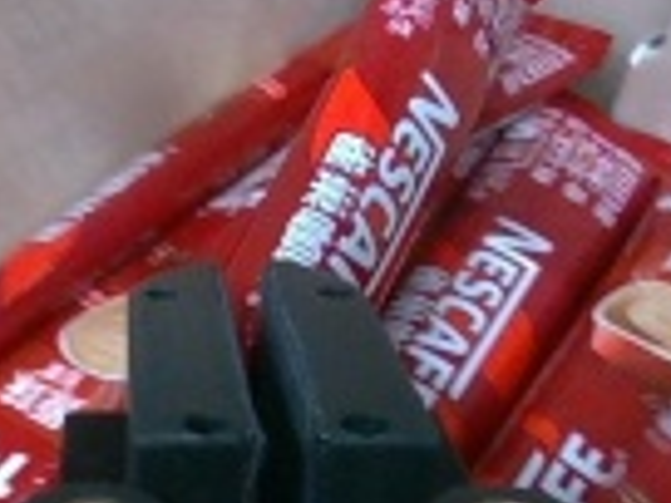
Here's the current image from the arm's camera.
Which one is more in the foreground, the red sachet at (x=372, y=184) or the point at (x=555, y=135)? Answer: the red sachet at (x=372, y=184)
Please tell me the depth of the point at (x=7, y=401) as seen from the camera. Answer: about 11.9 centimeters
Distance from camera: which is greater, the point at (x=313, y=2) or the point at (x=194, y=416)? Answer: the point at (x=313, y=2)
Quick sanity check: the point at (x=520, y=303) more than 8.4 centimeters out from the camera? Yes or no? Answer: yes
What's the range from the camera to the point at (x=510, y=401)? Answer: about 13.5 centimeters
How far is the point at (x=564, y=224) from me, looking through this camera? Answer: about 15.9 centimeters
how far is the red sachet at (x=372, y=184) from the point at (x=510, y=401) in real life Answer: about 3.2 centimeters
